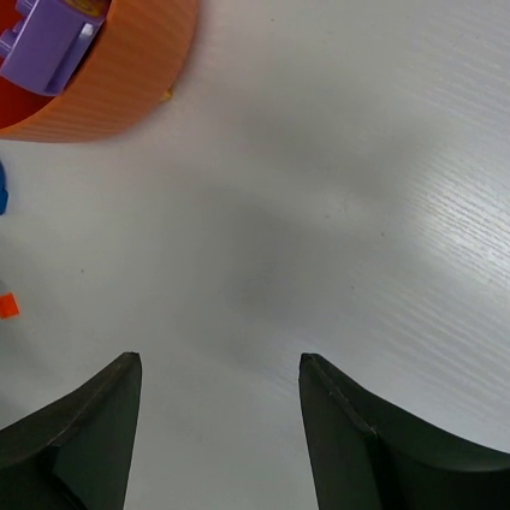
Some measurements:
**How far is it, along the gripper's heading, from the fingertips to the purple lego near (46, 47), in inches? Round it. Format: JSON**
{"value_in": 3}

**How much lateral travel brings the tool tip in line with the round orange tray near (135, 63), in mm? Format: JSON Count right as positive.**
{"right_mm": -35}

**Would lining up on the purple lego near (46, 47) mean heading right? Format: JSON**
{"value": false}

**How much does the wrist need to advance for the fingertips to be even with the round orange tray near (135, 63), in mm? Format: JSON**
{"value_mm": 125}

